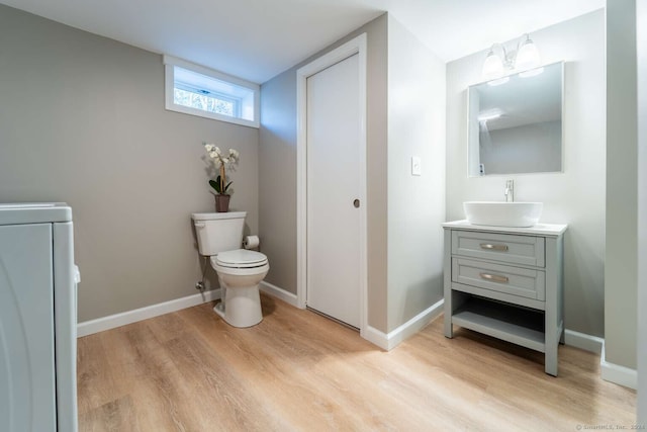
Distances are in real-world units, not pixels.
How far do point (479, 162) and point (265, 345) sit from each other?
202cm

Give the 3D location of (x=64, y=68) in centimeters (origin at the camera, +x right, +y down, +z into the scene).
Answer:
(-165, -94, 171)

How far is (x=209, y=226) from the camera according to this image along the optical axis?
2.14 metres

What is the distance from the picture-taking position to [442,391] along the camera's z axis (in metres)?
1.31

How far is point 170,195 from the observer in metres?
2.13

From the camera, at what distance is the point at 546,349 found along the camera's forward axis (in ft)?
4.65

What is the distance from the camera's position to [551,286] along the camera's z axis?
1.41 metres

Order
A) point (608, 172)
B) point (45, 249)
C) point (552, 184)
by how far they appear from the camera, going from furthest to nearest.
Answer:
point (552, 184), point (608, 172), point (45, 249)

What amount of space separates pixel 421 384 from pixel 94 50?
2863 millimetres

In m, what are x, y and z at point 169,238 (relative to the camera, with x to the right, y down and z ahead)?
(-1.23, 0.18, 2.14)

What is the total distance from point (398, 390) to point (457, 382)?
1.03 ft

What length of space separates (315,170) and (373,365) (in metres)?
1.43

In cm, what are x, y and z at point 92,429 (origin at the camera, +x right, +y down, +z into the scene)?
(-93, 86, 109)

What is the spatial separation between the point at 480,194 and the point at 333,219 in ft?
3.74

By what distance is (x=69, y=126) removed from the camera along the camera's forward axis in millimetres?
1732

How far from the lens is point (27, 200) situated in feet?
5.28

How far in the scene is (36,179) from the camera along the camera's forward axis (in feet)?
5.36

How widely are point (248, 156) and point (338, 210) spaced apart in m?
1.15

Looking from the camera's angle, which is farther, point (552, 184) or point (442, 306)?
point (442, 306)

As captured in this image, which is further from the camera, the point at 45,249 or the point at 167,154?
the point at 167,154

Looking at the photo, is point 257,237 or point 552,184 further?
point 257,237

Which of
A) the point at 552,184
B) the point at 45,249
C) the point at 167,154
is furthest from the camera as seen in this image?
the point at 167,154

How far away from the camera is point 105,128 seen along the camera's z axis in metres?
1.85
